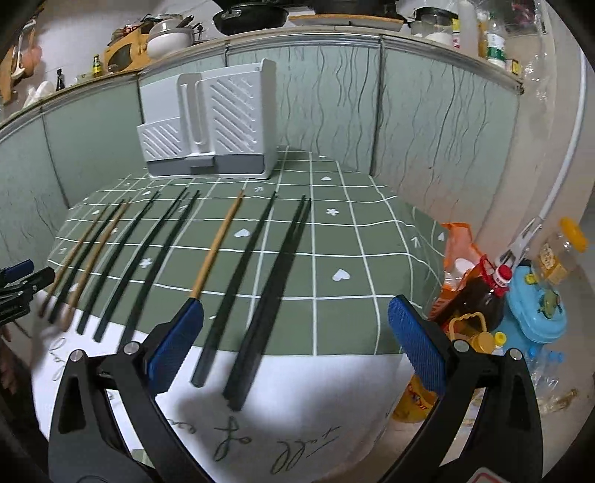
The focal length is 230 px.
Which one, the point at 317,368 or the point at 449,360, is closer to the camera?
the point at 449,360

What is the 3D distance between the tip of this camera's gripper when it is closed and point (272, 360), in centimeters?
4.8

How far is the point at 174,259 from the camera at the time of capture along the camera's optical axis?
0.20m

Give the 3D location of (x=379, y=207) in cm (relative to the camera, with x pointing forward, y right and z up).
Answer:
(27.3, 10.7, 3.7)

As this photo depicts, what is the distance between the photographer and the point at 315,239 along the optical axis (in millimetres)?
231

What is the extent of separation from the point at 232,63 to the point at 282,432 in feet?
2.60

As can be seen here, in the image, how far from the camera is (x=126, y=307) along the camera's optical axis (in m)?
0.16

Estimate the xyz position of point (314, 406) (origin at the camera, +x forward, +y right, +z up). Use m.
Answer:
(0.111, 0.012, -0.103)

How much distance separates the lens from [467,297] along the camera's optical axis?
39.7 centimetres

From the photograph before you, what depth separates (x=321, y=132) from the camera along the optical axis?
1.980ft

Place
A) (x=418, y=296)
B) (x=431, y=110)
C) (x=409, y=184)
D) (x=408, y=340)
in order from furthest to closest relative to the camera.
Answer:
(x=409, y=184), (x=431, y=110), (x=418, y=296), (x=408, y=340)

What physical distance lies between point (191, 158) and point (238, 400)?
1.109ft

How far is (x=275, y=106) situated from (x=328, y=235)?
0.23m

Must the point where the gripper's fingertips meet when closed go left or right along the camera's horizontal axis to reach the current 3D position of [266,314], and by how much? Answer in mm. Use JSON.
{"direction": "left", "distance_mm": 22}

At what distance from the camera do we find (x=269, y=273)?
195 mm

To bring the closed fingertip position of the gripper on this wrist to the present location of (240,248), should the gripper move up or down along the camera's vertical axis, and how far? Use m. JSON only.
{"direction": "up", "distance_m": 0.026}

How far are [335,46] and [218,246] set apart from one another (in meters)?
0.58

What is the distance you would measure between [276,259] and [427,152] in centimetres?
56.0

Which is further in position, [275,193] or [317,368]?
[275,193]

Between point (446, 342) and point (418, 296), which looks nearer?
point (446, 342)

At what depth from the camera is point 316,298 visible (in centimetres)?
17.6

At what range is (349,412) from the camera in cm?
11.2

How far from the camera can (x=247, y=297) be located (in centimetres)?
17.6

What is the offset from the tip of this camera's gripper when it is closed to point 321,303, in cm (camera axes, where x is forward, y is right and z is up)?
(4.3, 1.9, -1.5)

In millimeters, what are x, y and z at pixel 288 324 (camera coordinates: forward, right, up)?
(158, -5, -63)

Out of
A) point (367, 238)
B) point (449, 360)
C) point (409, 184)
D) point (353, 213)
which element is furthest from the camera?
point (409, 184)

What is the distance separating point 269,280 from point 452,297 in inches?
17.49
